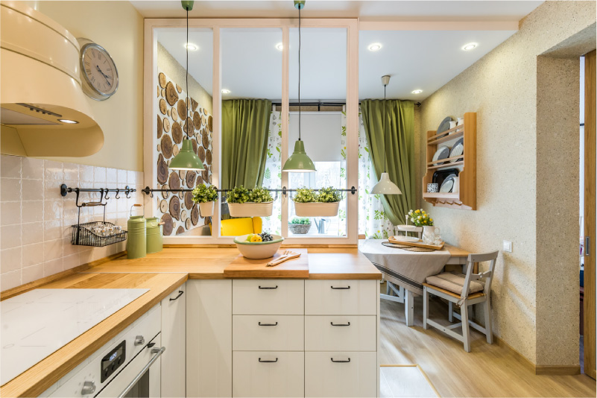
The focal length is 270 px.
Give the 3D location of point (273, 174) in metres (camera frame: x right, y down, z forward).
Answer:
(-0.39, -0.39, 4.31)

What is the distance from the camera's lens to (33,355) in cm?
77

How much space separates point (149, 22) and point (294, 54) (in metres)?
1.31

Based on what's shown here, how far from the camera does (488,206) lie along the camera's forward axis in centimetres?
272

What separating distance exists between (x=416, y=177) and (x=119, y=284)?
411 centimetres

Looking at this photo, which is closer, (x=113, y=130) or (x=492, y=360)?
(x=113, y=130)

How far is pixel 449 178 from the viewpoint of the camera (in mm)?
3197

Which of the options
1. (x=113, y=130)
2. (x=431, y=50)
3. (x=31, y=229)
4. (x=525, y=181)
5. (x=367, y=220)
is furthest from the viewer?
(x=367, y=220)

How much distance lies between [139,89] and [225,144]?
208cm

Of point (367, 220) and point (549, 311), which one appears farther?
point (367, 220)

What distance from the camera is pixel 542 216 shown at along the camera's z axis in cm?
210

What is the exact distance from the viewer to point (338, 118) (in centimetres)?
429

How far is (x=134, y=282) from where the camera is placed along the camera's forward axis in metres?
1.38

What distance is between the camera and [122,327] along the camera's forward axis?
0.98 meters

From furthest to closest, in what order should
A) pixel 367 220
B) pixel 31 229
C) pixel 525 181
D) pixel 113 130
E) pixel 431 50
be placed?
pixel 367 220, pixel 431 50, pixel 525 181, pixel 113 130, pixel 31 229

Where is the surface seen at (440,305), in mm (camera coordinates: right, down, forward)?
(1746, 1309, 3361)

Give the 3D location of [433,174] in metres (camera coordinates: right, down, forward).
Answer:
(1.80, -0.32, 3.64)

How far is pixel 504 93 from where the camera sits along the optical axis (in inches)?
97.7

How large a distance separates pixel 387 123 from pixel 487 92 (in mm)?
1510

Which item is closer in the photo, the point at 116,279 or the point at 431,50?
the point at 116,279

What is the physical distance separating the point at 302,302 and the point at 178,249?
1.16 metres

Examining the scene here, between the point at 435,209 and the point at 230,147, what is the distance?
3.15 metres

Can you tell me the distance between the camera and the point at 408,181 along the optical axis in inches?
163
